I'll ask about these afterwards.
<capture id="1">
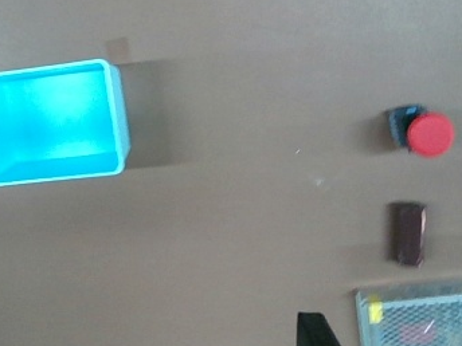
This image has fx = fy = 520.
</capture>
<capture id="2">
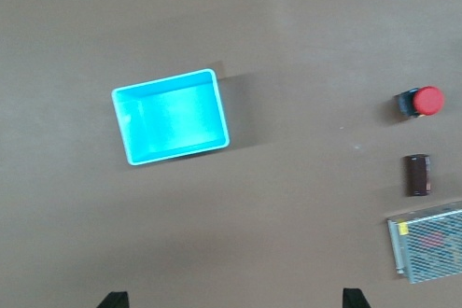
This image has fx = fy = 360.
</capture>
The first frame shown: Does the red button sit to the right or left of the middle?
right

